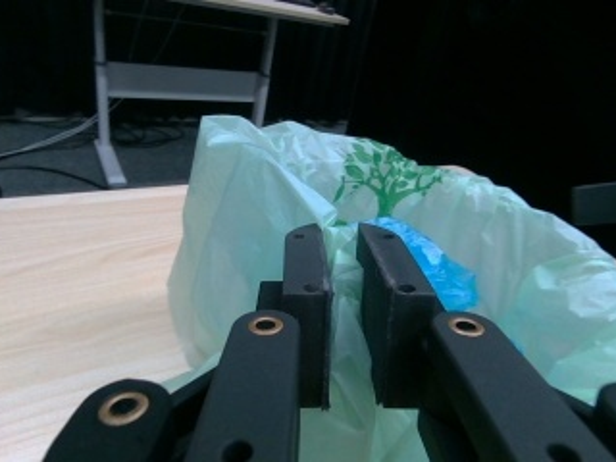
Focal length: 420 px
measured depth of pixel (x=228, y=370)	0.06 m
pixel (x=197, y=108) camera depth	2.44 m
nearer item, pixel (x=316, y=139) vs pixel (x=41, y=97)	pixel (x=316, y=139)
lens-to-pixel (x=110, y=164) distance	1.75 m
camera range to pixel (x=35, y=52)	1.88 m
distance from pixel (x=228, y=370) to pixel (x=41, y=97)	2.41 m
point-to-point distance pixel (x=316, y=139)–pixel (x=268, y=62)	1.94 m
